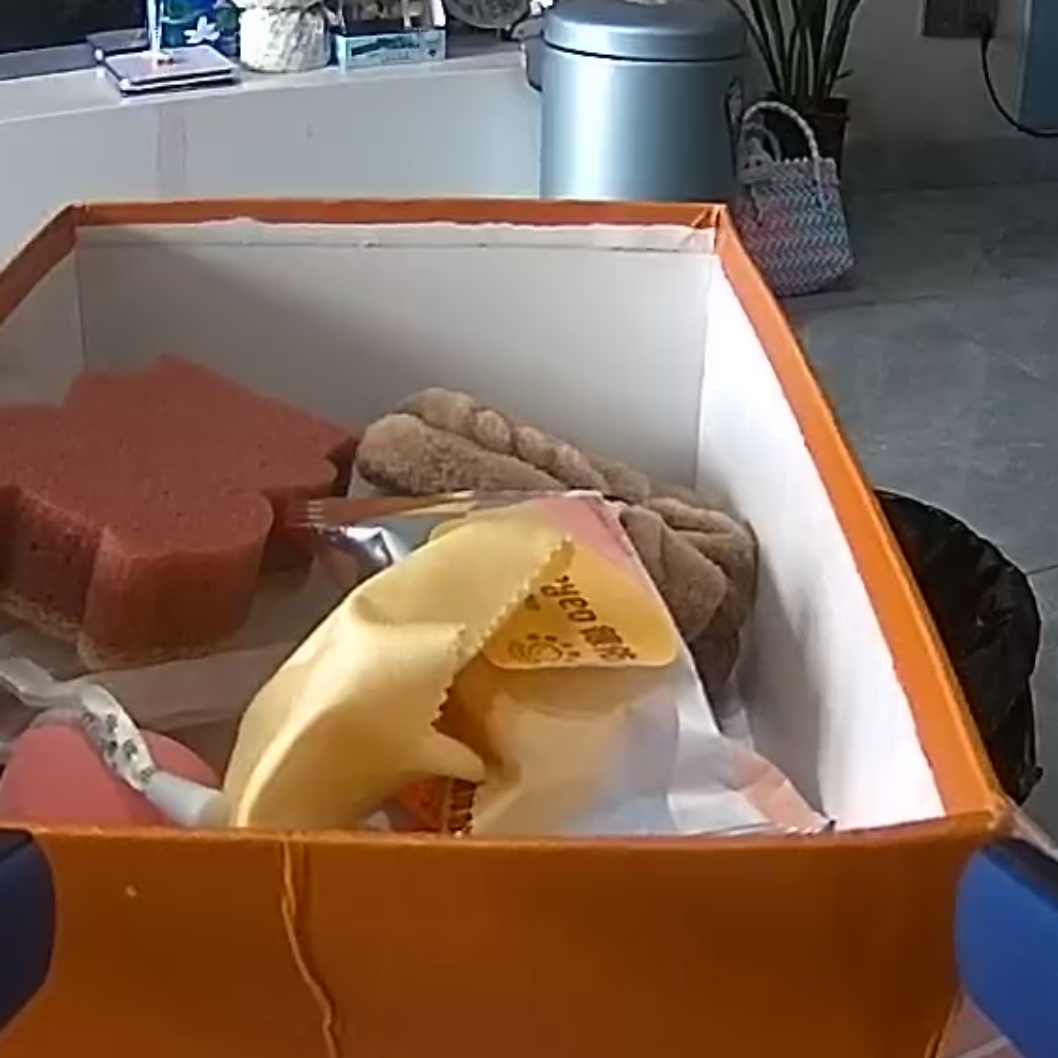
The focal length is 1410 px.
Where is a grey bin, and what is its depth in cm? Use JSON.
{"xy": [639, 94], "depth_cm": 158.1}
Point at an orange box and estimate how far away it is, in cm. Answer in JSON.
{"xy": [311, 959], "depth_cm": 19.4}
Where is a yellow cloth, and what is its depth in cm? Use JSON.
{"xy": [423, 677], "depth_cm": 25.4}
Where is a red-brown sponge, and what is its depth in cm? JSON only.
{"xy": [123, 508], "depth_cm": 30.5}
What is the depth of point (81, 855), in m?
0.187
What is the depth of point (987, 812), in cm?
19.4
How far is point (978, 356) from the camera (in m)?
1.750
